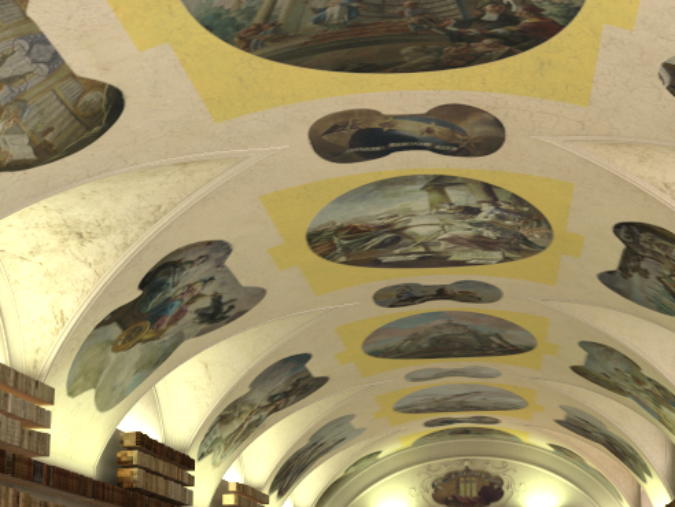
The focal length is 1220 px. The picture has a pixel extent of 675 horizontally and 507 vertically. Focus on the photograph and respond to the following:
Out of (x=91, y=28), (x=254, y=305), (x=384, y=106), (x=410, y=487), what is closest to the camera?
(x=91, y=28)

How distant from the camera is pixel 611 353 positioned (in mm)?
24183

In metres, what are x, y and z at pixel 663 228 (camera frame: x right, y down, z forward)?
(4.45, -0.35, 16.29)

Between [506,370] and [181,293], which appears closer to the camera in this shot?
[181,293]

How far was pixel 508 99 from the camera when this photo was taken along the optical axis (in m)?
13.9

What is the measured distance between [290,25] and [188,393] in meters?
13.1

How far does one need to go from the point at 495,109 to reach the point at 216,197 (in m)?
3.99

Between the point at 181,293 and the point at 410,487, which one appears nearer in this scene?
the point at 181,293

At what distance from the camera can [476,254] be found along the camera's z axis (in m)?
20.1

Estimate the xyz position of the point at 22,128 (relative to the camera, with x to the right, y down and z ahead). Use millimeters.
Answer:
(-3079, -1223, 12514)

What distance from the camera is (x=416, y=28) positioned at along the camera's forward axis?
1248 centimetres

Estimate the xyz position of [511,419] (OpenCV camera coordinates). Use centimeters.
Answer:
(529, 508, 3674)

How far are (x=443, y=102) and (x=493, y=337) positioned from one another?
12.5 metres

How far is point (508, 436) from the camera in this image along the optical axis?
40295mm

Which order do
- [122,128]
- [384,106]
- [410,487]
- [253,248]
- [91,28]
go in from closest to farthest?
[91,28] < [122,128] < [384,106] < [253,248] < [410,487]

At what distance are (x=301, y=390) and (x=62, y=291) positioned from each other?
1155 centimetres

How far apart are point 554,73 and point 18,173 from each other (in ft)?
18.8

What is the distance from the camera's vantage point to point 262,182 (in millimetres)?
16101

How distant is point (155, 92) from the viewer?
13.0 m

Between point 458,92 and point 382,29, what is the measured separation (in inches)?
68.6

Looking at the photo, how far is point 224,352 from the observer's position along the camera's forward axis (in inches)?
927

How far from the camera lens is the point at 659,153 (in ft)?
47.8
